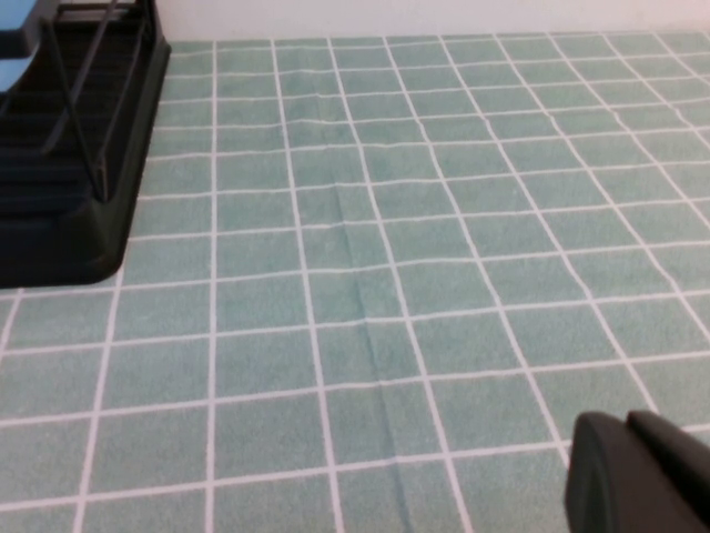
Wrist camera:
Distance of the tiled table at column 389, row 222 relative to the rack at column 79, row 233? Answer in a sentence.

Measured in 3D, the distance from the rack at column 79, row 233 to the tiled table at column 389, row 222 is 18 cm.

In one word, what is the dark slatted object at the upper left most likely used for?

Holding

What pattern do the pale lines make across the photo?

They cross each other to form a grid.

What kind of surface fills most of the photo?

It is a flat surface covered in greenish tiles.

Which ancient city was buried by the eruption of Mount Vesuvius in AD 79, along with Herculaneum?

Pompeii

